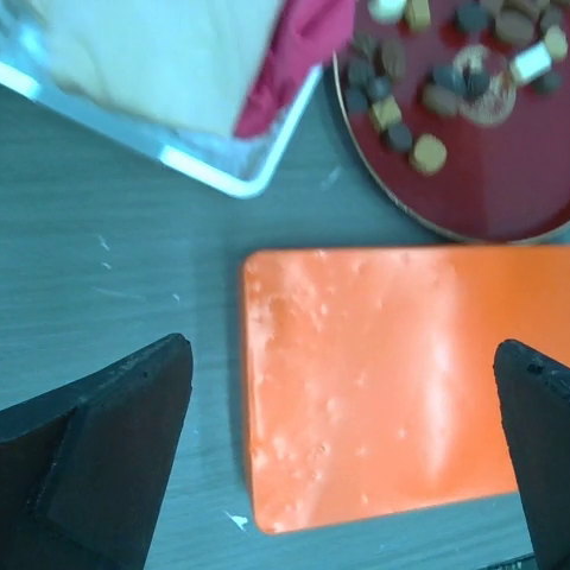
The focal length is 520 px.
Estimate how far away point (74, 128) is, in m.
0.377
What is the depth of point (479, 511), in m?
0.481
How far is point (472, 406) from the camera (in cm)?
39.8
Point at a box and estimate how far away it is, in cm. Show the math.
Pixel: (428, 380)
Edges: (427, 246), (431, 505)
Apparent size = √((431 − 427)² + (505 − 246)²) = 259 px
Physical size ≈ 19.6 cm
Depth = focal length × physical size ÷ apparent size = 520 × 19.6 ÷ 259 = 39.4 cm
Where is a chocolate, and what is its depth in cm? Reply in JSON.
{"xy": [445, 71], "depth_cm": 44.4}
